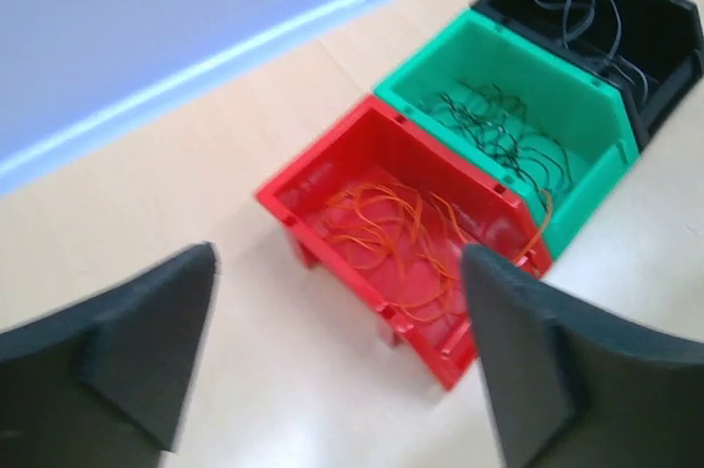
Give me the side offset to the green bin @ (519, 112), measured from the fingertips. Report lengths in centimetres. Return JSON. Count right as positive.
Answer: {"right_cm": 15.1}
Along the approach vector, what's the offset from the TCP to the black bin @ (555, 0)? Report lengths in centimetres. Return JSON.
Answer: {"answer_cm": 35.3}
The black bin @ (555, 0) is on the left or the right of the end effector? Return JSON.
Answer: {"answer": "right"}
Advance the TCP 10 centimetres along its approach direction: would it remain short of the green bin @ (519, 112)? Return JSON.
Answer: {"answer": true}
